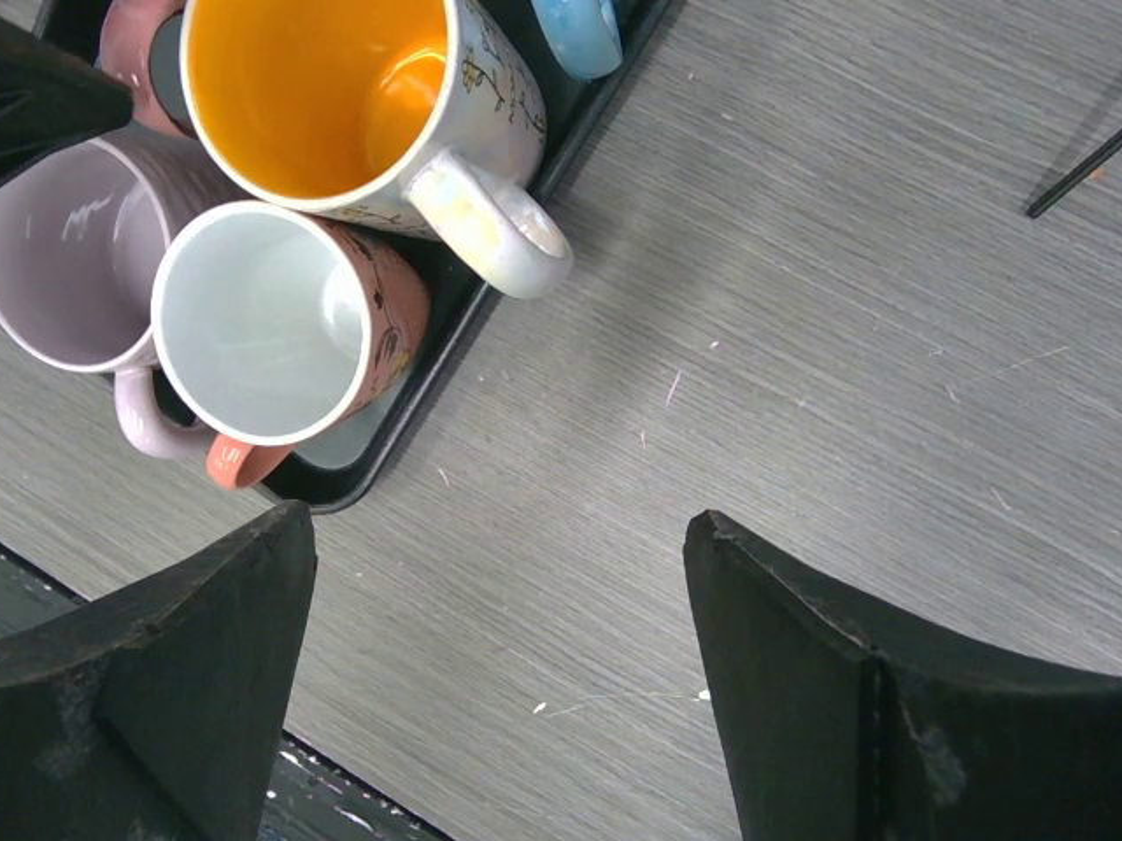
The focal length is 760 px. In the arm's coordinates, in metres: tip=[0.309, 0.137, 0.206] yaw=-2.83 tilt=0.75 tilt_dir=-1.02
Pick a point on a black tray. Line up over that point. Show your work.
Black tray: pixel (323, 477)
Spot straight below the gripper: (599, 405)
Offset right in the image: about -0.133 m
Offset up in the image: about -0.039 m
Image right, in the arm's axes = (cos(yaw), sin(yaw)) = (cos(-2.83), sin(-2.83)) = (-0.952, -0.307)
Image up, in the arm's axes = (-sin(yaw), cos(yaw)) = (0.307, -0.952)
Move = offset right * image right + offset up * image up = -0.133 * (-0.952, -0.307) + (-0.039) * (0.307, -0.952) = (0.115, 0.078) m
Target = tip + move = (0.309, 0.137) + (0.115, 0.078) = (0.424, 0.215) m
Length of the move = sqrt(0.115^2 + 0.078^2) = 0.139 m
Lined up before moving (within 0.02 m)? 0.139 >= 0.02, so no
